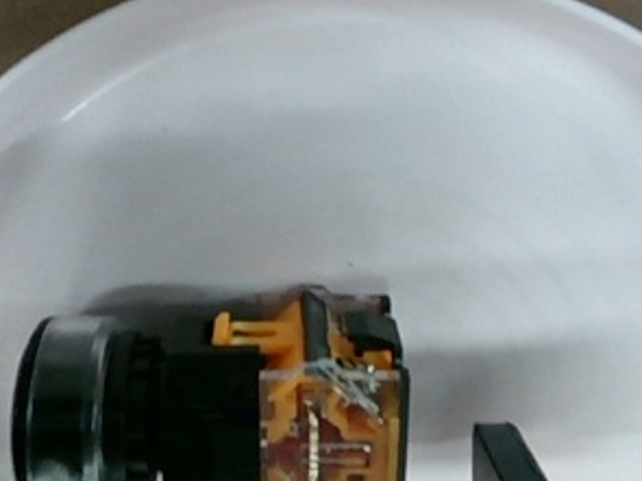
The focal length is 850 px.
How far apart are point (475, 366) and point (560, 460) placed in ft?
0.093

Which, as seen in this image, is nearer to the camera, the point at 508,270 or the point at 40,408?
the point at 40,408

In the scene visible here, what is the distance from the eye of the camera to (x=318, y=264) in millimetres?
164

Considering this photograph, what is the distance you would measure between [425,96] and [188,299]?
0.061 metres

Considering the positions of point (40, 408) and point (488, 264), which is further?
point (488, 264)

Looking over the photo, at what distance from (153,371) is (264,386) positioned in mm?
21

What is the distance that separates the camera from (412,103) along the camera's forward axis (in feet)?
0.487

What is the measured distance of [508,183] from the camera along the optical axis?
0.512ft

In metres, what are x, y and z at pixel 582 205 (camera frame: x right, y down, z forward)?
(0.048, -0.007, 0.158)

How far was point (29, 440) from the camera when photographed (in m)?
0.142

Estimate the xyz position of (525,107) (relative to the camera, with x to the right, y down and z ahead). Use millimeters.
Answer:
(36, -24, 149)

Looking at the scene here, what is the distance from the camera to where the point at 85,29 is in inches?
4.98

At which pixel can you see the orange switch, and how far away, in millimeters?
(218,418), 145 millimeters

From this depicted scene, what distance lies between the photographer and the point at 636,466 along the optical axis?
0.182m

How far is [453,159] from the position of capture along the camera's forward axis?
0.154m

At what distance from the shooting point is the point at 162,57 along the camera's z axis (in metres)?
0.143
